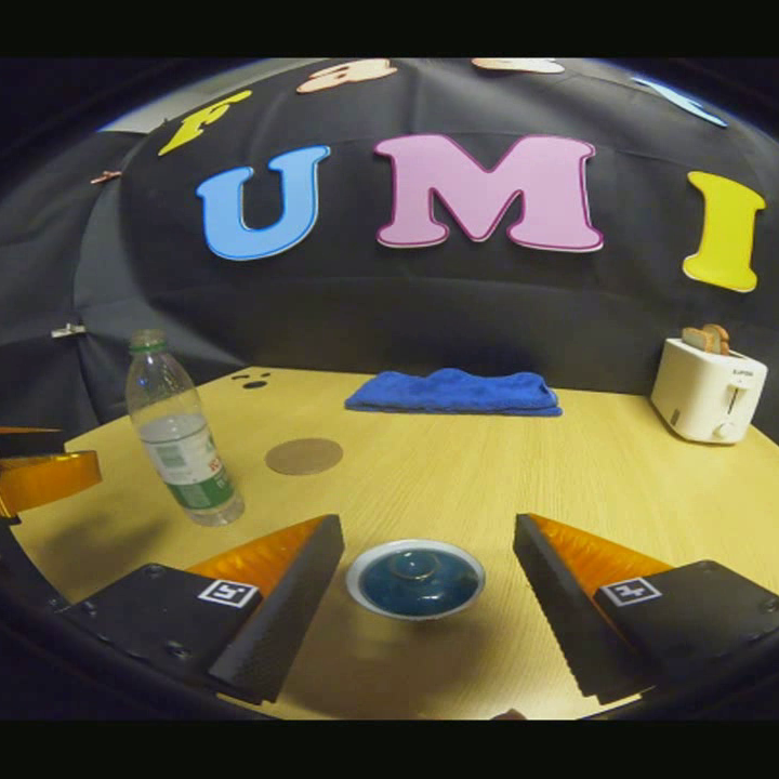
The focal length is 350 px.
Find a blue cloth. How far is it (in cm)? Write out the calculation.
Pixel: (453, 392)
Edge pixels: (360, 389), (554, 394)
Span in pixels = √((554 - 360)² + (394 - 389)²) = 194 px
True span ≈ 34.0 cm
Depth = focal length × true span / span in pixels = 350 × 34.0 / 194 = 61.3 cm
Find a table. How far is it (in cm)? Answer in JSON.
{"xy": [491, 477], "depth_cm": 37.6}
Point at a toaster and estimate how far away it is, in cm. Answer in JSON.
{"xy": [709, 386], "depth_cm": 36.9}
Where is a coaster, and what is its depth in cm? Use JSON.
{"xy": [304, 456], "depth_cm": 43.0}
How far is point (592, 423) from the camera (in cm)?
49.4
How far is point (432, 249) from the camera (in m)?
0.56
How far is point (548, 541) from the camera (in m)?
0.11
